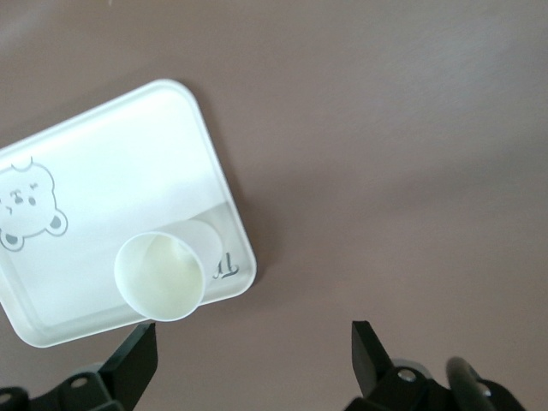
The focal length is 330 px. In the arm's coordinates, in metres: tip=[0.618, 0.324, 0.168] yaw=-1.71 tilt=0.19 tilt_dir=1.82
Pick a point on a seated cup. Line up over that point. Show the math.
Seated cup: at (164, 274)
Going straight down, the gripper lands at: (293, 236)
Offset right in the image: about -0.122 m
Offset up in the image: about -0.033 m
Image right, in the arm's axes = (cos(yaw), sin(yaw)) = (cos(-1.71), sin(-1.71)) = (-0.139, -0.990)
Image up, in the arm's axes = (-sin(yaw), cos(yaw)) = (0.990, -0.139)
Move = offset right * image right + offset up * image up = -0.122 * (-0.139, -0.990) + (-0.033) * (0.990, -0.139) = (-0.016, 0.125) m
Target = tip + move = (0.618, 0.324) + (-0.016, 0.125) = (0.602, 0.449) m
Distance to move = sqrt((-0.016)^2 + 0.125^2) = 0.126 m
Lined up to begin with (within 0.02 m)? 0.126 >= 0.02, so no
